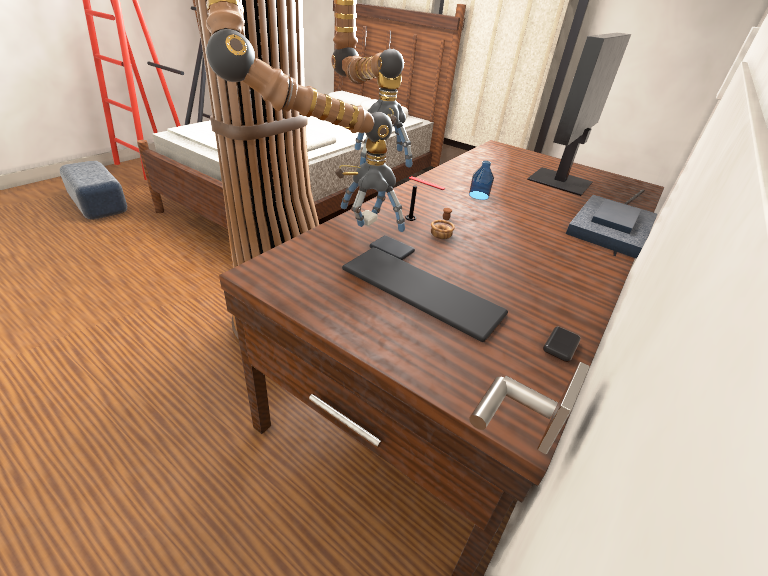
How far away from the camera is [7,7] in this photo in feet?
8.88

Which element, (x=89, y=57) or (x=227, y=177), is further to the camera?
(x=89, y=57)

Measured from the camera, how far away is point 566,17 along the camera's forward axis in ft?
9.56

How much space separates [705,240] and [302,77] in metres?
1.56

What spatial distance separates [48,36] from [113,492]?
3240mm

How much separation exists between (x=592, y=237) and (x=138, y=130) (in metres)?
3.16

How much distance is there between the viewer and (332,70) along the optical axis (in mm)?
4229

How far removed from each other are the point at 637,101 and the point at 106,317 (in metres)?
3.56

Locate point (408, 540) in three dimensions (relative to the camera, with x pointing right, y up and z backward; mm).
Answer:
(80, -829, -1363)

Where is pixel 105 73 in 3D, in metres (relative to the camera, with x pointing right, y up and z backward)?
(-2.209, 1.702, -3.293)

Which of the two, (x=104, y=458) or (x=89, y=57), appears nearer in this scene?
(x=104, y=458)

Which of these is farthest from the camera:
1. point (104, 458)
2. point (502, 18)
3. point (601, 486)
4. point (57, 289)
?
point (502, 18)

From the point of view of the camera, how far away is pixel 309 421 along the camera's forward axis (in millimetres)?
1693

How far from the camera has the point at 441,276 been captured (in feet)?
4.20

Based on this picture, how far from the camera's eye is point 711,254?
31.4 cm

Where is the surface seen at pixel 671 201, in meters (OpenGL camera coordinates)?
(0.742, 0.223, -1.072)

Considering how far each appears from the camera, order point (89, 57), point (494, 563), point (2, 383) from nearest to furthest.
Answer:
1. point (494, 563)
2. point (2, 383)
3. point (89, 57)

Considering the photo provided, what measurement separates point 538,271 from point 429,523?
3.035 ft

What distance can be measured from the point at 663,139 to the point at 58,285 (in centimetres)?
390.4

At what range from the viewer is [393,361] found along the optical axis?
3.204 feet

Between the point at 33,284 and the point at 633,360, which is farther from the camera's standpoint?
the point at 33,284

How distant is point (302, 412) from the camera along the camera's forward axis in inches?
67.91

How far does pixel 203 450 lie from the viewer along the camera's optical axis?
5.096 feet
